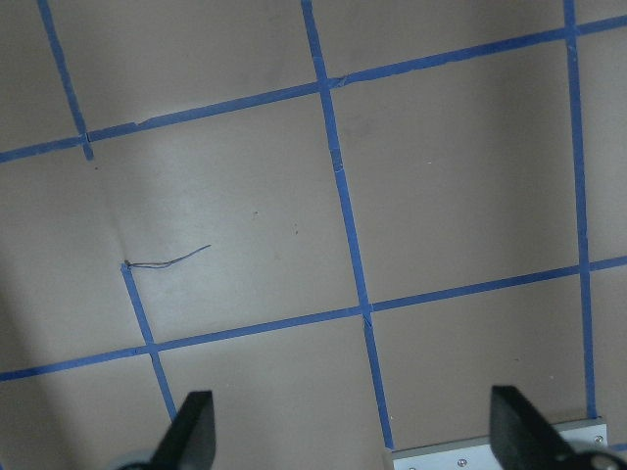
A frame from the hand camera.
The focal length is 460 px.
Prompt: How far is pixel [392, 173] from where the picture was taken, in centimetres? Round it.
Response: about 47 cm

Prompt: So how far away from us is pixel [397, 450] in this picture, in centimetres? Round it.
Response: about 55 cm

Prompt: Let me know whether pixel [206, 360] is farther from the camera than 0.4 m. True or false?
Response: true

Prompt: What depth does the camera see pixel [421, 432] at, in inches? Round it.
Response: about 21 in

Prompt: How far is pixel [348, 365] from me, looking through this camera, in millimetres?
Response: about 522 mm

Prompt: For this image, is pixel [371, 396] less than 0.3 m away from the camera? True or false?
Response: false

